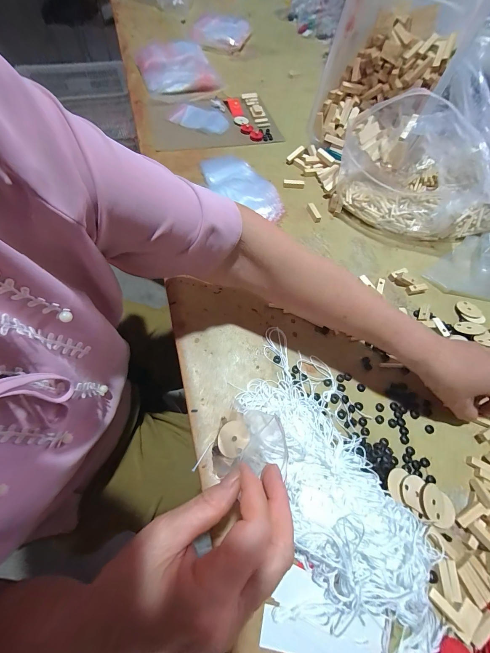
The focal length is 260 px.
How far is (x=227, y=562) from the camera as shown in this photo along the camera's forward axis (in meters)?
0.138

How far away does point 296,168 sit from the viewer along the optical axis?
55.7 centimetres

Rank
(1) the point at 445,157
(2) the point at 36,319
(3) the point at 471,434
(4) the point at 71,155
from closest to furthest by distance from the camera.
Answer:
(4) the point at 71,155 → (2) the point at 36,319 → (3) the point at 471,434 → (1) the point at 445,157

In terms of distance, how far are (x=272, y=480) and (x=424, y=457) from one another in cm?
22.7

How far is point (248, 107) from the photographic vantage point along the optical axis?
2.062 ft

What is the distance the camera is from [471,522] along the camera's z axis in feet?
0.881

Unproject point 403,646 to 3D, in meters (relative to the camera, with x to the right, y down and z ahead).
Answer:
(0.138, 0.280, 0.230)

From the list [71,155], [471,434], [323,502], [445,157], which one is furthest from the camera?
[445,157]

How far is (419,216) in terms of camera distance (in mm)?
465

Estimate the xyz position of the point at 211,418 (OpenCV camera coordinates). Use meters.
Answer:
(-0.039, 0.108, 0.307)

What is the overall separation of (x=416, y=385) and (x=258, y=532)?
0.290 m

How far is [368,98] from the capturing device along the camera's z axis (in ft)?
1.761

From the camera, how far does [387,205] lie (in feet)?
1.574

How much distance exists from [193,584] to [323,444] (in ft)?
0.593

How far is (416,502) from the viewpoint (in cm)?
27.2

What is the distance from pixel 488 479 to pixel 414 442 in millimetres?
80

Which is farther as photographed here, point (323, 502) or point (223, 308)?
point (223, 308)

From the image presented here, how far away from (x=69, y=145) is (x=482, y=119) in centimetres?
61.4

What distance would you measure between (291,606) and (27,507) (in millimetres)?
254

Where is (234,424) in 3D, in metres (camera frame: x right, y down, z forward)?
(-0.011, 0.100, 0.267)

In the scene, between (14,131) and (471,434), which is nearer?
(14,131)

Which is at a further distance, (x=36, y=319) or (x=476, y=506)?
(x=476, y=506)

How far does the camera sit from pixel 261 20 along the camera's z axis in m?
0.969
